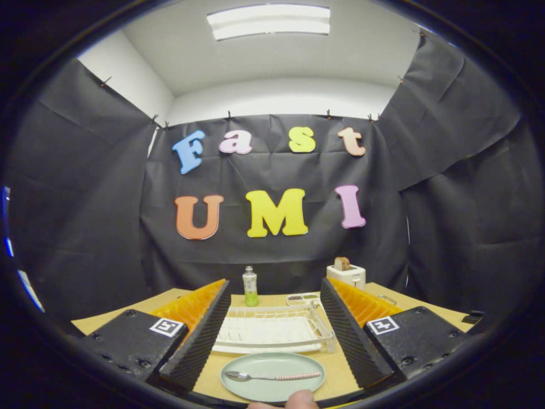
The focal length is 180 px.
the toaster at (346,274) vs the rack at (271,333) closest	rack
further back: the bottle at (249,287) or the spot at (369,192)	spot at (369,192)
the spot at (254,166) depth value (mm)	1124
distance the spot at (398,241) to the bottle at (249,287) (mm)	988
